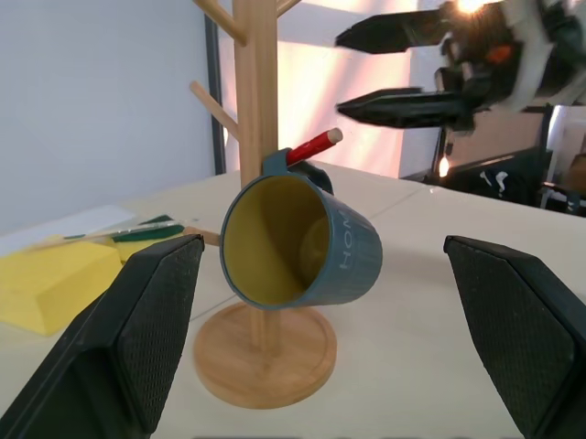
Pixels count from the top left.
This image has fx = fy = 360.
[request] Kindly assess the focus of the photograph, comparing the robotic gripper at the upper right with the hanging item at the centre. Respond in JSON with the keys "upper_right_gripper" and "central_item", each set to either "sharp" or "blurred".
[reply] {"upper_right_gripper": "blurred", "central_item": "sharp"}
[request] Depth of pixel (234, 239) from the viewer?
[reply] 8.7 inches
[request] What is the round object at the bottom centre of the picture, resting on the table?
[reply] It is the circular wooden base of the peg stand.
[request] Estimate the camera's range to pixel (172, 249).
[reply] 3.3 inches
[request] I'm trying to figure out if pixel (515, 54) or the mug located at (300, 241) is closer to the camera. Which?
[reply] Pixel (515, 54)
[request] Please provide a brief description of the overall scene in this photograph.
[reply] A blue-grey mug with a yellow interior hangs on its side from a wooden peg stand on a pale tabletop. Dark gripper fingers frame the lower corners, and another robotic gripper is visible at the upper right. A yellow object and some slender items lie on the table to the left, with a light wall and a brightly lit area behind.
